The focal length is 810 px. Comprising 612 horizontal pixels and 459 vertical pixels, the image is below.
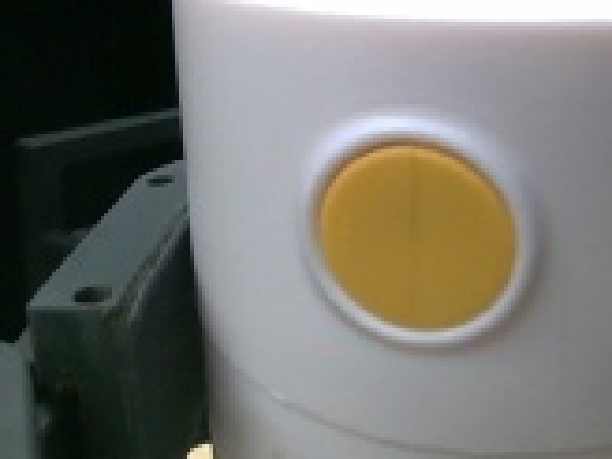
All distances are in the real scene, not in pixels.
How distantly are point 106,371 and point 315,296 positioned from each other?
21 millimetres

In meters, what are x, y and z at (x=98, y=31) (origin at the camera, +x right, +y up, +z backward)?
(-0.384, 0.374, -1.547)

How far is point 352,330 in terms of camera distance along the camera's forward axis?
66 mm

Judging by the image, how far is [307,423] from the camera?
0.237ft

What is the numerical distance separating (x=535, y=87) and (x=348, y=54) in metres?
0.01

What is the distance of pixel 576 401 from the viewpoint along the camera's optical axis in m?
0.06

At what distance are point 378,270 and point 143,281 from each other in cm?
2.6

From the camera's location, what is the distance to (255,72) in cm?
6.3

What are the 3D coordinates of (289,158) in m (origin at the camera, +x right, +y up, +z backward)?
(-0.001, 0.006, -0.063)

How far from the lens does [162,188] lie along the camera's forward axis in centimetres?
9.7

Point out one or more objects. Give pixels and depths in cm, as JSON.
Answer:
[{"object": "held lid", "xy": [513, 184], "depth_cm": 5.7}, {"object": "white lid", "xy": [486, 255], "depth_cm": 5.9}]

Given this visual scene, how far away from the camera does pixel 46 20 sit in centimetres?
145.6

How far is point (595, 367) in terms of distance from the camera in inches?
2.47

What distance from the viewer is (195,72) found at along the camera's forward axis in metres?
0.07

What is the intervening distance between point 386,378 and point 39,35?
150.4 centimetres
